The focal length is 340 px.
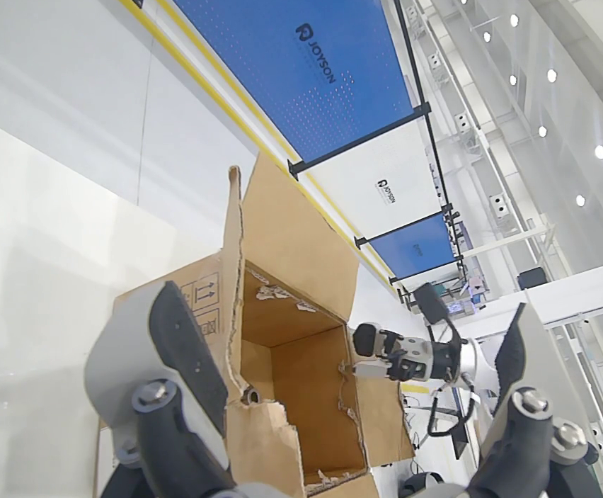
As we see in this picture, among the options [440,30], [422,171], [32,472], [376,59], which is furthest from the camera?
[440,30]

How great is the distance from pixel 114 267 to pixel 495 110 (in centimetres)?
979.4

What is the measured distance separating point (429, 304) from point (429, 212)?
10.393 feet

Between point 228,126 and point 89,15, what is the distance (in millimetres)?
855

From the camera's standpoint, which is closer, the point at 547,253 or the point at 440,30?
the point at 547,253

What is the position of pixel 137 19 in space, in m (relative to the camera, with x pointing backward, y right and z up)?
(-1.806, -0.778, 1.088)

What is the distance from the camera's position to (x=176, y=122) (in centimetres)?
177.8

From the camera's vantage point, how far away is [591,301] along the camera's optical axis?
5.18 metres

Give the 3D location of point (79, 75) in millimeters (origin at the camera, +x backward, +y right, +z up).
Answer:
(-1353, -786, 612)

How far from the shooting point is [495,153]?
7928mm

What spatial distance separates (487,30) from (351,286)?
1079.7 cm

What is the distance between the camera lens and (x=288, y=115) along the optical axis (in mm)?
2399

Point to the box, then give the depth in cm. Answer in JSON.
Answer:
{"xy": [286, 369], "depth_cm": 60.1}

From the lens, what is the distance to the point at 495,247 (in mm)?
6977

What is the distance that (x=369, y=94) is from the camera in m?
2.26

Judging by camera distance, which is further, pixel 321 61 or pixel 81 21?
pixel 321 61

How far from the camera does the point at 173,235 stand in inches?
21.13

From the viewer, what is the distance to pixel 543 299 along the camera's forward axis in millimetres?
5553
